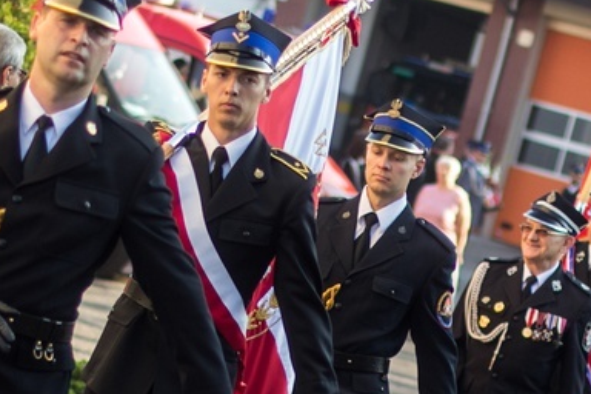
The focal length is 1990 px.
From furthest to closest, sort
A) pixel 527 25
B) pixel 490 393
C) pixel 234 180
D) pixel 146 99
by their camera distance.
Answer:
pixel 527 25 → pixel 146 99 → pixel 490 393 → pixel 234 180

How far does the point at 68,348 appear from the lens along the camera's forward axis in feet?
16.9

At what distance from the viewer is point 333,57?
29.3 ft

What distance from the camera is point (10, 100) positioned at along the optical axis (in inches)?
202

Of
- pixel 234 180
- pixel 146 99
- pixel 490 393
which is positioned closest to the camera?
pixel 234 180

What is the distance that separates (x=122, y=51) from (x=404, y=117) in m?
12.4

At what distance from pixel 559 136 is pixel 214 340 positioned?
3442 centimetres

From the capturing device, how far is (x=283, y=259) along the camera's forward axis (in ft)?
21.0

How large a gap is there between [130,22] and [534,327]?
11.3 m

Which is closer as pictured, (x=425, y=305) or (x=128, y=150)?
(x=128, y=150)

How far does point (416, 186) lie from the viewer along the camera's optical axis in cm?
2330

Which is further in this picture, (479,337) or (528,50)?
(528,50)

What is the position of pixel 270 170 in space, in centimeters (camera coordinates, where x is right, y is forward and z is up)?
(-8, 646, 9)

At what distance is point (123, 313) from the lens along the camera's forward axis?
627cm

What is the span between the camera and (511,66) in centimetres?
3881

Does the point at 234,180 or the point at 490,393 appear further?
the point at 490,393

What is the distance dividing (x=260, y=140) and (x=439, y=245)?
1571 mm

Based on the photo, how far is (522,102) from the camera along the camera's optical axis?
39119 millimetres

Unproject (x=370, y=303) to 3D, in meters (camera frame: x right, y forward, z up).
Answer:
(0.29, 7.72, -0.42)

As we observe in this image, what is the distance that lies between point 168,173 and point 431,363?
1.89 meters

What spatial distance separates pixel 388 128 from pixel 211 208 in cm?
172

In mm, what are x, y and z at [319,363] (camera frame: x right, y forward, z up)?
(77, 6471, -543)

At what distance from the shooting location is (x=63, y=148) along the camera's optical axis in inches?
200
